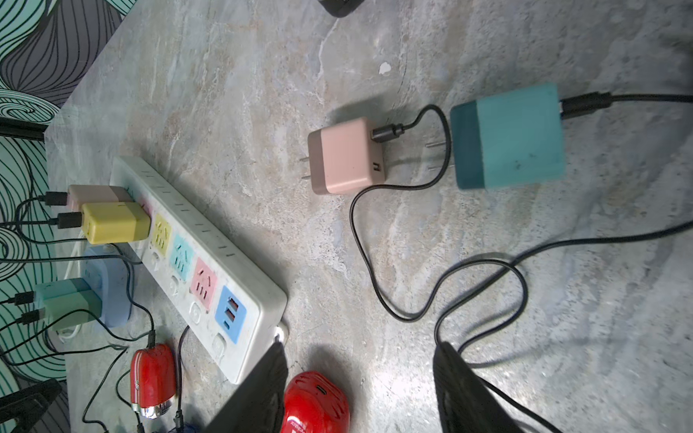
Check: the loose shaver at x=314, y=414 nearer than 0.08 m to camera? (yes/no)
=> no
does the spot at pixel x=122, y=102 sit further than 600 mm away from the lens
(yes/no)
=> no
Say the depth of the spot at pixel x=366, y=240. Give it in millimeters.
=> 189 mm
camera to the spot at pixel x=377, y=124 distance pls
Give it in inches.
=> 7.2 in
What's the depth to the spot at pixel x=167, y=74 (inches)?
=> 12.8 in
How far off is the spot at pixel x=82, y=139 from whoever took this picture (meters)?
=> 0.481 m
